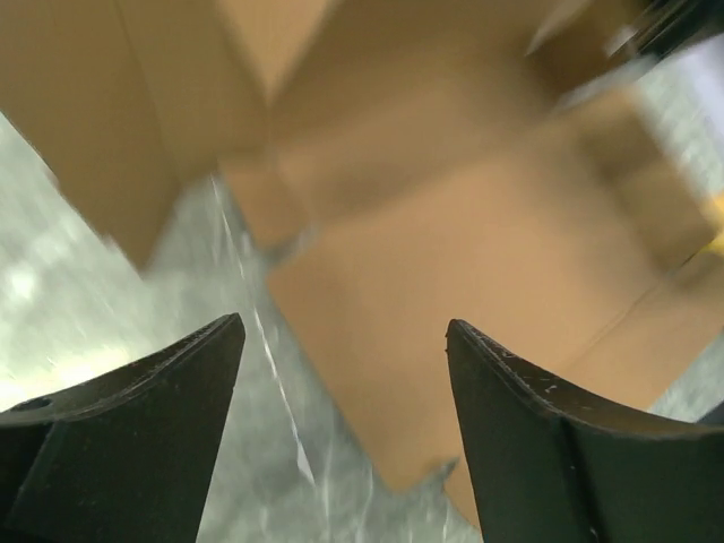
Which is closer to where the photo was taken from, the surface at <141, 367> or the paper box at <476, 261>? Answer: The surface at <141, 367>
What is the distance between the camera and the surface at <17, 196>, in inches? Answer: 9.6in
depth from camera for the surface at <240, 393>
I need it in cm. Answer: 25.8cm
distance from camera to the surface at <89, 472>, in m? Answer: 0.068m
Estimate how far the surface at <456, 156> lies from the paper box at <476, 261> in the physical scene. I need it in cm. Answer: 8.9cm
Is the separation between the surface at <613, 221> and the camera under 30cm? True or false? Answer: False
